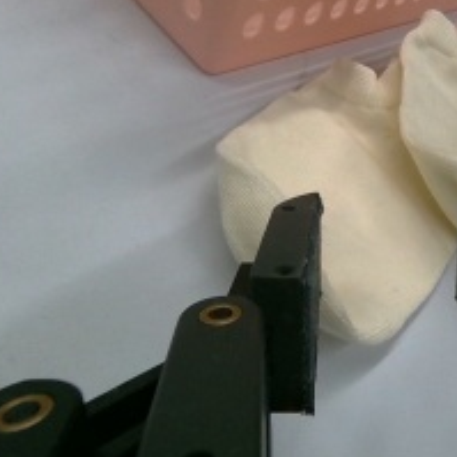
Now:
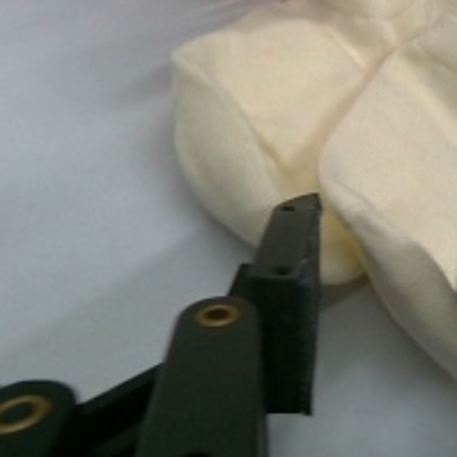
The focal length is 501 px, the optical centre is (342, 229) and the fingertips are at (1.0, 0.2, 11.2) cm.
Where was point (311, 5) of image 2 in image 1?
[322, 95]
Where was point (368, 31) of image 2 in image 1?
[373, 119]
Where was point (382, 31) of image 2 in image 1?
[385, 119]
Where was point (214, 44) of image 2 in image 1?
[247, 135]
